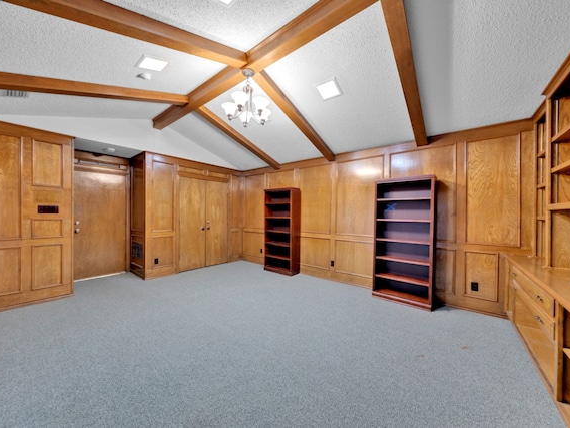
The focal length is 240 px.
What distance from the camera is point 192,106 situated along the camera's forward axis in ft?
11.3

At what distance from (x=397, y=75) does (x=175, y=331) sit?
359cm

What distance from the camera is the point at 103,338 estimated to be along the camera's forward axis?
2347 millimetres

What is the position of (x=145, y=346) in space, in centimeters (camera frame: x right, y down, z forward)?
(-131, 123, 223)

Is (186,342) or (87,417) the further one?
(186,342)

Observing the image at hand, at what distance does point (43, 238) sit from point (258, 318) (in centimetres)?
326

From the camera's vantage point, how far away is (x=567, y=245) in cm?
231

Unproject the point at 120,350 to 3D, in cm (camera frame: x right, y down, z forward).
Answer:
(-150, 124, 215)

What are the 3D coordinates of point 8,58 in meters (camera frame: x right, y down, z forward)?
(-2.40, -1.35, 2.01)

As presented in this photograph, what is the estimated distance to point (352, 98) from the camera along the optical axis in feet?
10.2

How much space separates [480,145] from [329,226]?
2505 mm

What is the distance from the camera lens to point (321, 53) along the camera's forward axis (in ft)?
8.29

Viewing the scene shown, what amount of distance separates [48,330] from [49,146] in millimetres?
2500

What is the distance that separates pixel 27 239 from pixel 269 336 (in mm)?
3544

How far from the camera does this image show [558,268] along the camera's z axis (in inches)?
91.2

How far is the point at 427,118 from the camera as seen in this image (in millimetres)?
3250

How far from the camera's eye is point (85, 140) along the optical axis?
3685 millimetres

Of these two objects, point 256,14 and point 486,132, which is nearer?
point 256,14

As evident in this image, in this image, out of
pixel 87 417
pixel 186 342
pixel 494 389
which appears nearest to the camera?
pixel 87 417

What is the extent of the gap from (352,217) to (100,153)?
4839 mm

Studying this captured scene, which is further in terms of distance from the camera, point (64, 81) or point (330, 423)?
point (64, 81)

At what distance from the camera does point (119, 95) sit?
2.87 metres

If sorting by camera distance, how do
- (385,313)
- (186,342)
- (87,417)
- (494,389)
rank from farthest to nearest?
(385,313) > (186,342) > (494,389) > (87,417)
